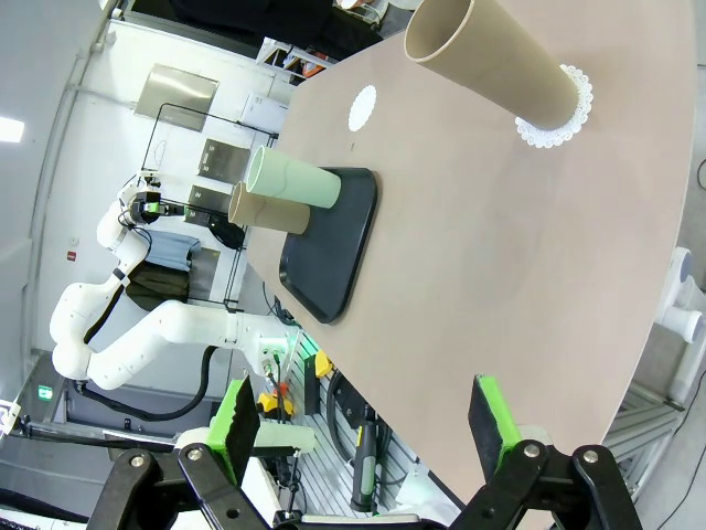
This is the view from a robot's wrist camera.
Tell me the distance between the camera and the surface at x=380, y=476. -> roughly 0.685 m
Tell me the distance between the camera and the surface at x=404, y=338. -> roughly 0.486 m
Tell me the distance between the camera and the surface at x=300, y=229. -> roughly 0.823 m
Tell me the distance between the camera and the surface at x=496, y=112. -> roughly 0.413 m
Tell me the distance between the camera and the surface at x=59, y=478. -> roughly 2.443 m
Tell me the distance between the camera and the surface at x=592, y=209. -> roughly 0.295 m
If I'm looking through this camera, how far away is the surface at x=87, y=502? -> roughly 2.410 m
